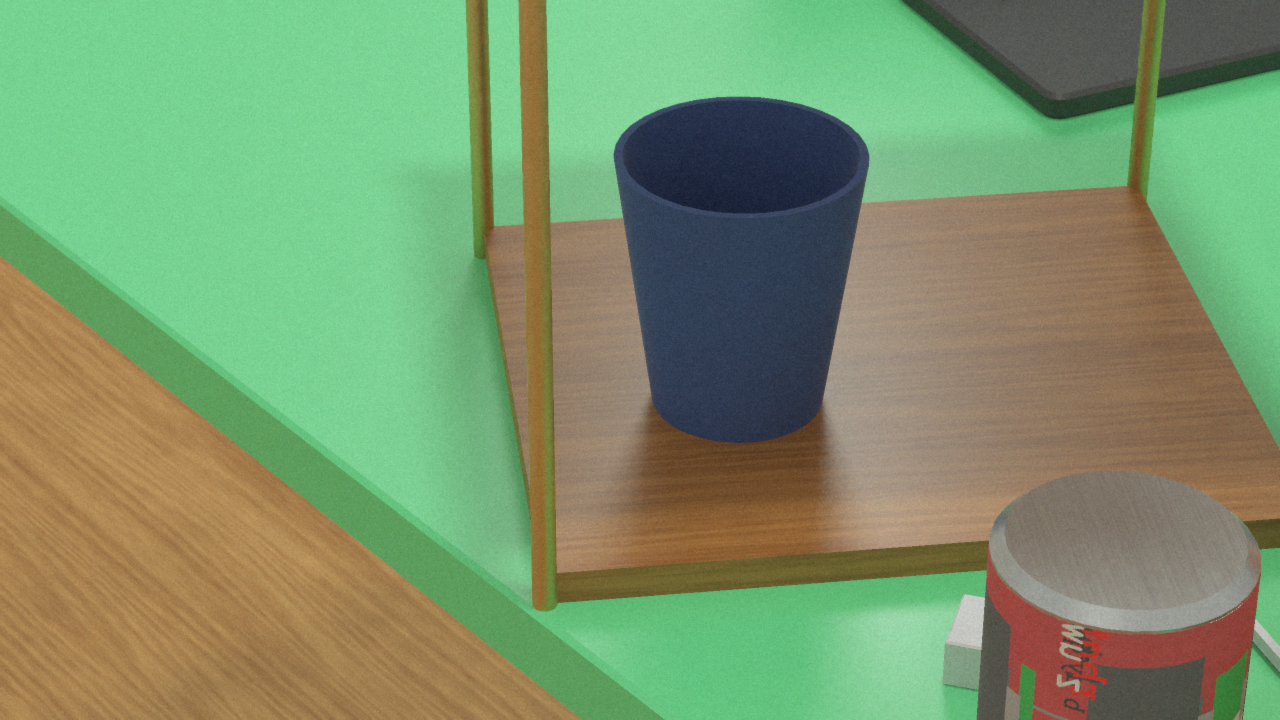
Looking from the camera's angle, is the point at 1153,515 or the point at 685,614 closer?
the point at 1153,515

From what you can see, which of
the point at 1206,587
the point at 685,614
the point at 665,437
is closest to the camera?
the point at 1206,587

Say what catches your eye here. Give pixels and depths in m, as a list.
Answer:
- cup (735, 273): 1.044 m

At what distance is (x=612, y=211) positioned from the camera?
1.252 meters

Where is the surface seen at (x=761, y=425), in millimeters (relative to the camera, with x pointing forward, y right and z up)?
(1087, 41, -22)

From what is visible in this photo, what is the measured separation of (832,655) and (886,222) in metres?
0.258

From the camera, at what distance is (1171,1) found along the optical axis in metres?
1.384

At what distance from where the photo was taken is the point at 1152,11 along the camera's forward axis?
1201 millimetres

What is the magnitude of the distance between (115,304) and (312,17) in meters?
0.239

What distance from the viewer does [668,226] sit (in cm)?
104.2

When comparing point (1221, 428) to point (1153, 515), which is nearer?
point (1153, 515)

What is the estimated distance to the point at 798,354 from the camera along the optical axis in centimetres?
107.4

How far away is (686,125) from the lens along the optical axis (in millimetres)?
1099

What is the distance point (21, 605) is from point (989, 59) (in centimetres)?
118.2

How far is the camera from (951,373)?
44.44 inches

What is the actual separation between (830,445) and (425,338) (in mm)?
169

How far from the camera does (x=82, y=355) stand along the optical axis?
261.4 cm

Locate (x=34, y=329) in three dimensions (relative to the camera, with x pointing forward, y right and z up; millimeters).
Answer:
(2648, -501, 25)
